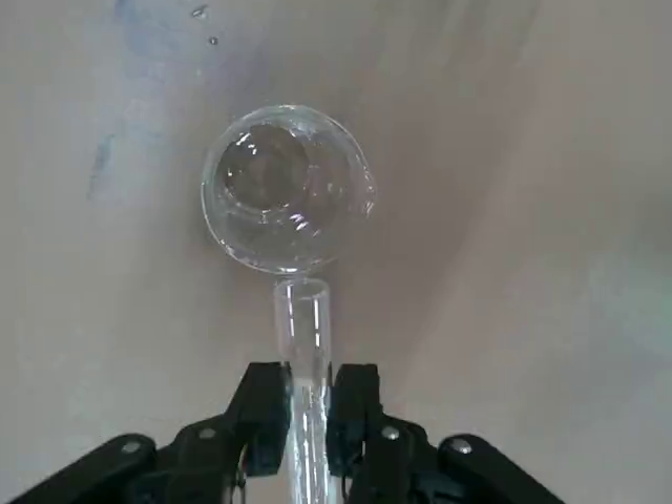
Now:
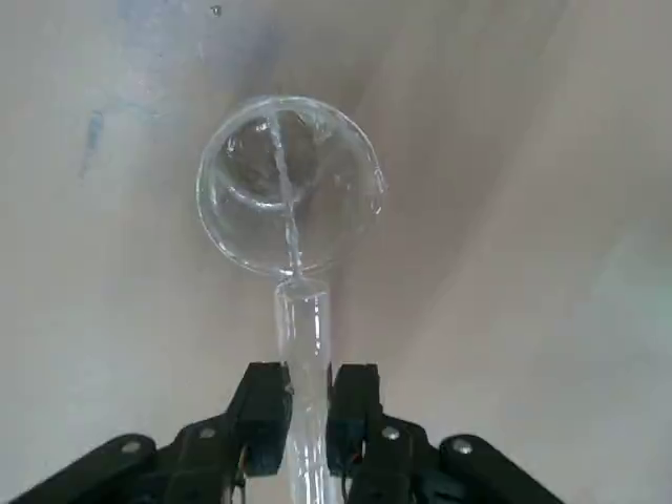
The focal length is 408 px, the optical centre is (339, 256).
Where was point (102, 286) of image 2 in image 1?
[109, 302]
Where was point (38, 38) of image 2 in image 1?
[51, 72]
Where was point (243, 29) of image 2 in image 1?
[236, 55]
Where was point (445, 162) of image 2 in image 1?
[431, 168]
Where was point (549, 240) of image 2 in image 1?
[537, 240]
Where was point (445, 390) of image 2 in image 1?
[449, 395]
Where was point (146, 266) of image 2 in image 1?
[152, 281]
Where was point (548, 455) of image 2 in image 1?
[559, 460]
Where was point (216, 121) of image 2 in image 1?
[215, 139]
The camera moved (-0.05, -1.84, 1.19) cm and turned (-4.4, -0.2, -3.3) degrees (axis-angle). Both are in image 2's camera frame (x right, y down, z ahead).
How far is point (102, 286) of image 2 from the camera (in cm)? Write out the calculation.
Same point in image 1: (109, 302)
Lens distortion: small
Corrected for the turn = (109, 302) rotated by (4.4, 0.2, 3.3) degrees = (111, 257)
Shift in y = 257 - 286 = -29 px
Pixels from centre = 257 - 256 = 1 px
Depth = (focal length * move down - pixels from centre * move ahead) / shift = (408 * (-1.84) - 1 * 1.19) / (-29) = (-750.72 - 1.19) / (-29) = -751.91 / (-29) = 25.9 cm
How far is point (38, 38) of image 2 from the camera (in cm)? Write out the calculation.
Same point in image 1: (51, 72)
Lens distortion: small
Corrected for the turn = (51, 72) rotated by (4.4, 0.2, 3.3) degrees = (54, 16)
Shift in y = 16 - 38 = -22 px
Pixels from centre = 16 - 256 = -240 px
Depth = (focal length * move down - pixels from centre * move ahead) / shift = (408 * (-1.84) - (-240) * 1.19) / (-22) = (-750.72 - (-285.6)) / (-22) = -465.12 / (-22) = 21.1 cm
